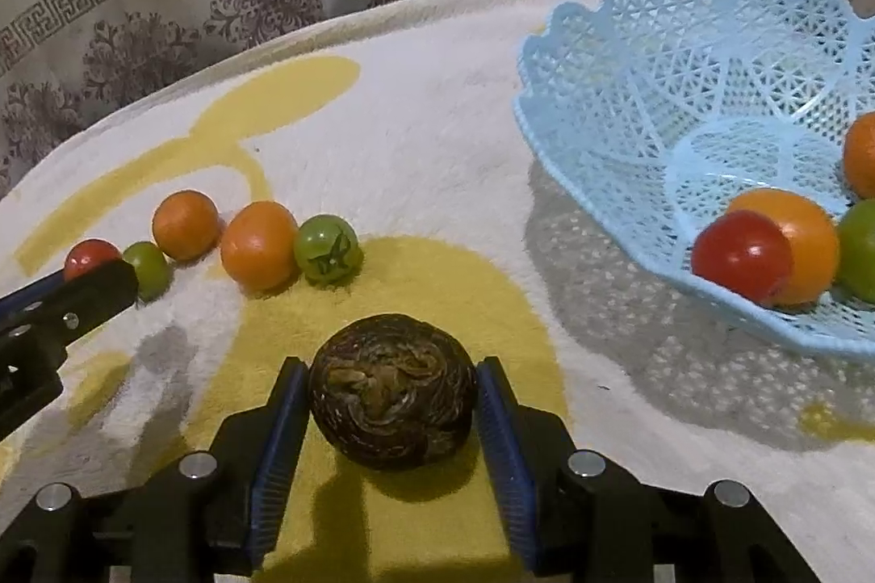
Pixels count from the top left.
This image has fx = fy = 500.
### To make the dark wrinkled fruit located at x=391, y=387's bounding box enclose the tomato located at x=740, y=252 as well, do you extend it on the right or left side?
Right.

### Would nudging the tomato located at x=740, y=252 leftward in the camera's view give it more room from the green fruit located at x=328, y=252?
No.

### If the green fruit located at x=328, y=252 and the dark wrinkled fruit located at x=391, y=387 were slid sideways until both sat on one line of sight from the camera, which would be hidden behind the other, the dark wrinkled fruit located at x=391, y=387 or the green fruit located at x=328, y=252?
The green fruit.

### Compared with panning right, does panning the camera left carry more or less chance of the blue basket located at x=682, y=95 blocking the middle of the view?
Less.

